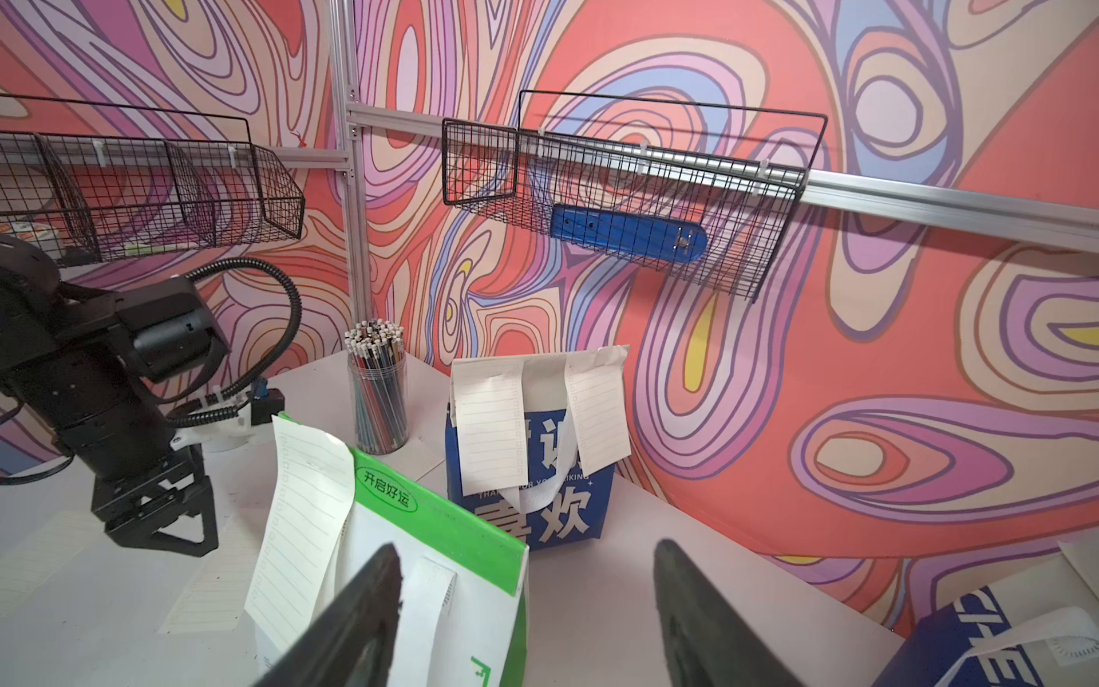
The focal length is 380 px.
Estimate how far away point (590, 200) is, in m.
0.563
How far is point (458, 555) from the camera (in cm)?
23.2
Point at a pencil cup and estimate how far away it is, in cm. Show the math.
Position in the image: (375, 382)
Endpoints: (354, 405), (403, 403)
Size in pixels = √((403 − 354)² + (405 − 403)²) = 49 px
Physical size ≈ 7.2 cm
Depth = focal length × physical size ÷ size in pixels = 380 × 7.2 ÷ 49 = 55.8 cm
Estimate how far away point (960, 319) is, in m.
0.385
